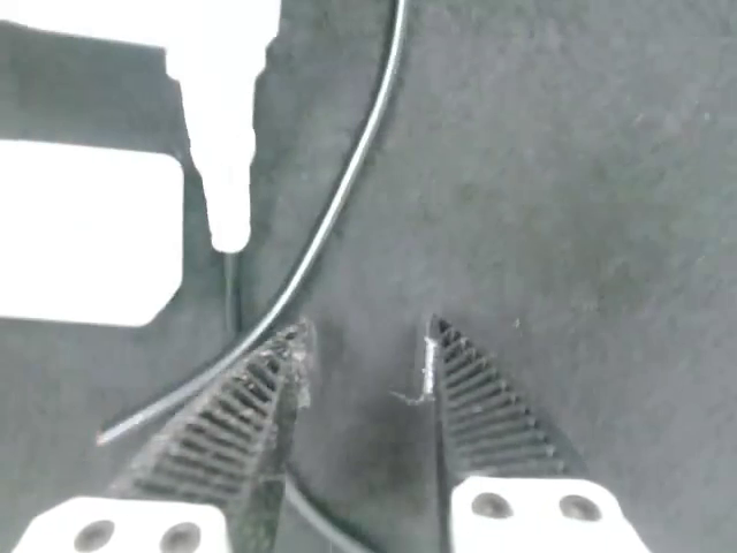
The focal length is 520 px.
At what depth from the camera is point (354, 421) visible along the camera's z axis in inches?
5.51

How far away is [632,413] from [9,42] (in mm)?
180

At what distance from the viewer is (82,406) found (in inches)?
4.96

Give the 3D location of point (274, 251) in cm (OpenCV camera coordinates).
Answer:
(-2.5, -0.6, 12.4)

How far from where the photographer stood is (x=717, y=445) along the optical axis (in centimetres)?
16.3

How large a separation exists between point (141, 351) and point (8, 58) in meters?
0.068

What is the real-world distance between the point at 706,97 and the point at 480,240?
68mm

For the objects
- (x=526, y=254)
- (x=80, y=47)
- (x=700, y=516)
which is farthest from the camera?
(x=700, y=516)

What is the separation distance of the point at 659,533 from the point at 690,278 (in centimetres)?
8.8

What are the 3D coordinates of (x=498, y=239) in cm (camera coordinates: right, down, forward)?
(3.0, -1.0, 13.3)

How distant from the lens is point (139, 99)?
11.0 centimetres

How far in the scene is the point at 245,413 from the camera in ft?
0.312

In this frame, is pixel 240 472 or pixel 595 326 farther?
pixel 595 326

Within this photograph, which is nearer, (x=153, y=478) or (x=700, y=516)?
(x=153, y=478)

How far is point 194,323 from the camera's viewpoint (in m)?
0.125

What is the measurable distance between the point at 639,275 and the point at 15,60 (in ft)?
0.511

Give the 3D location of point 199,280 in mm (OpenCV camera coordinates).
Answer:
(-42, 1, 123)

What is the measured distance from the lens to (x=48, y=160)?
10.8 centimetres

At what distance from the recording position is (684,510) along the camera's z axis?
169 mm

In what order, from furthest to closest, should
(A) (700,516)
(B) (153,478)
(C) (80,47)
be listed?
(A) (700,516) > (C) (80,47) > (B) (153,478)

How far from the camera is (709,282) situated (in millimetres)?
147

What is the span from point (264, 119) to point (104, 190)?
0.037m

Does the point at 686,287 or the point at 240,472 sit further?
the point at 686,287
